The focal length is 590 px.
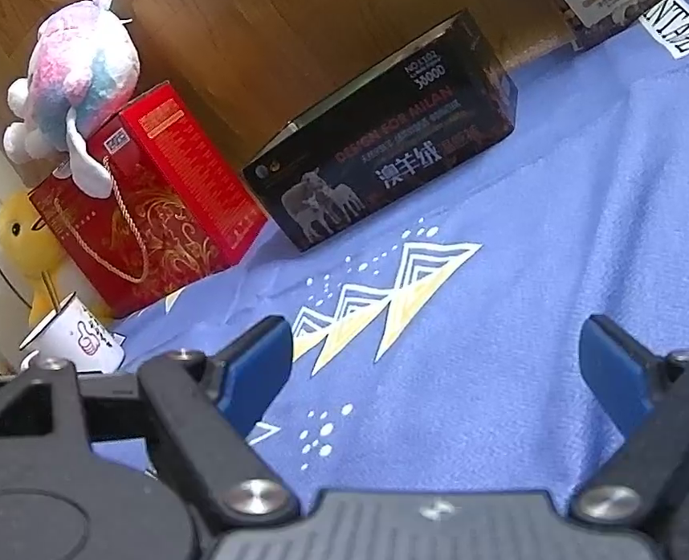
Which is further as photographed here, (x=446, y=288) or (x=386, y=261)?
(x=386, y=261)

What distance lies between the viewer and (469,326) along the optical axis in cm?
24.9

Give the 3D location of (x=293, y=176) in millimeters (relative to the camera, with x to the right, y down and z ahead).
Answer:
(-39, -78, 452)

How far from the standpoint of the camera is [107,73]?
0.547 m

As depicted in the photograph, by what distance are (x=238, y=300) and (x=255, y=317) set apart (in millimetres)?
59

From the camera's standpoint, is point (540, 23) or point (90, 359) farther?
point (90, 359)

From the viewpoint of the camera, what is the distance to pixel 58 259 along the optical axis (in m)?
0.677

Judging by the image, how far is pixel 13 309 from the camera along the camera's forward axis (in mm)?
873

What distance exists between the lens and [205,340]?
451 millimetres

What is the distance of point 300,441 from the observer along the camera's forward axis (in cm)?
27.3

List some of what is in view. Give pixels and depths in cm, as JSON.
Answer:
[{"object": "red gift box", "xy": [143, 198], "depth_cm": 59.1}, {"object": "white mug", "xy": [75, 335], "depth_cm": 55.8}]

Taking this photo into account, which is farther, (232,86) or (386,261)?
(232,86)

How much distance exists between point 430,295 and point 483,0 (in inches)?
14.18

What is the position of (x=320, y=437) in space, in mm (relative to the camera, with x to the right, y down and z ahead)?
(-12, 71, 263)

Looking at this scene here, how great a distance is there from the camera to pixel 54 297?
618 millimetres

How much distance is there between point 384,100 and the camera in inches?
15.60

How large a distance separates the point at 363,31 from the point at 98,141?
0.961 ft

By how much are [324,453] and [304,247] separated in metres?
0.254
